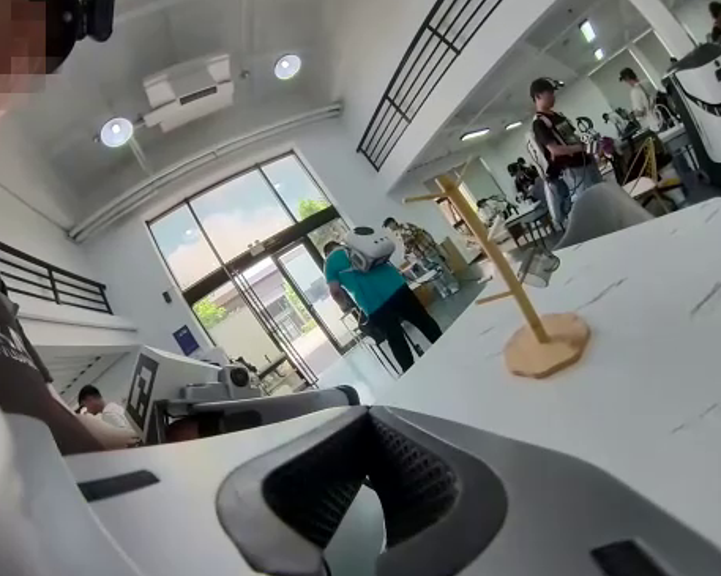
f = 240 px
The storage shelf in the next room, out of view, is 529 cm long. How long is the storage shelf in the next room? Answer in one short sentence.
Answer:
The storage shelf is 529 cm long.
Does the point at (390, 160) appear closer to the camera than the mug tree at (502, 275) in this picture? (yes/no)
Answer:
no
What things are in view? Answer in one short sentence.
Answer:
There is a wooden stand with a clear cup on a white table, a gripper, several people, ceiling lights, railings and large windows.
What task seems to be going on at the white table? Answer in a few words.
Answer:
Handling a cup on a rack
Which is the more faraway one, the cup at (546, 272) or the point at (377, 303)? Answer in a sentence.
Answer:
The point at (377, 303), it's more distant.
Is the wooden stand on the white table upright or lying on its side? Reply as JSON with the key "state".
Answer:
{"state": "upright"}
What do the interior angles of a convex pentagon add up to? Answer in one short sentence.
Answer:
The interior angles of a convex pentagon add up to 540 degrees.
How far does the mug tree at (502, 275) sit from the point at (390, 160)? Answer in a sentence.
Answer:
They're about 16.5 feet apart.
